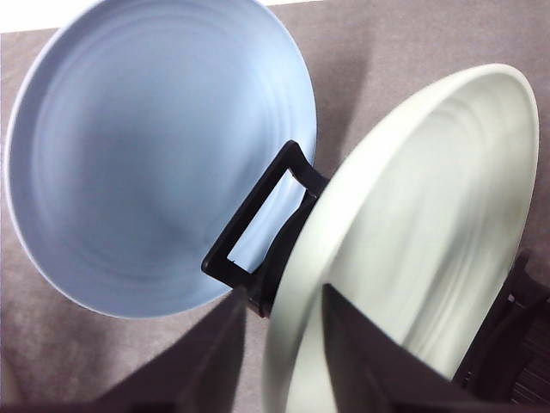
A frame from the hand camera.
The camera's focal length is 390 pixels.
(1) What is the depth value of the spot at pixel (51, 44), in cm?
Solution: roughly 16.5 centimeters
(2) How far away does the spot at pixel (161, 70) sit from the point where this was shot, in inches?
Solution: roughly 8.6 inches
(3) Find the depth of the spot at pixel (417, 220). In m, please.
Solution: roughly 0.181 meters
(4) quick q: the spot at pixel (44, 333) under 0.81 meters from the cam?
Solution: yes
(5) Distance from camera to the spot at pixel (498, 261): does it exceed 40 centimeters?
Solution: no
